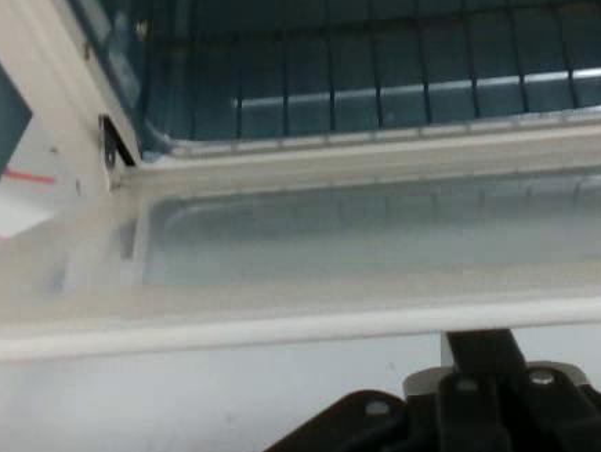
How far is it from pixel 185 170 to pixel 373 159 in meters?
0.091

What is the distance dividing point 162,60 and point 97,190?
76mm

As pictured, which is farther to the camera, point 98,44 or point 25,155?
point 25,155

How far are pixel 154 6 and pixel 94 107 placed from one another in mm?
88

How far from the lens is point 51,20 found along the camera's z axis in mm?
324

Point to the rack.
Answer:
(452, 42)

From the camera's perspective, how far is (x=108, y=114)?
14.63 inches

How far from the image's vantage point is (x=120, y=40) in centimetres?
38.4

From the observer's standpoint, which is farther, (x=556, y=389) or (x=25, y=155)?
(x=25, y=155)

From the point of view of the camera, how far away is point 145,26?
1.364 ft

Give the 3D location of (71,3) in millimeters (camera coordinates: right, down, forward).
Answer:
(-88, -86, 334)

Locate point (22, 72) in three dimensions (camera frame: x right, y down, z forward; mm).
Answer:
(-109, -60, 341)

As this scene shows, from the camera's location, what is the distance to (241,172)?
39.7 cm

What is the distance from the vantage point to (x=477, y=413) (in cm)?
13.3

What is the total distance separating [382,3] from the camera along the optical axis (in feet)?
1.512

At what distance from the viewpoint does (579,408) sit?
0.135 metres

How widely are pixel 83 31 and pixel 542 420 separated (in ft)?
0.885
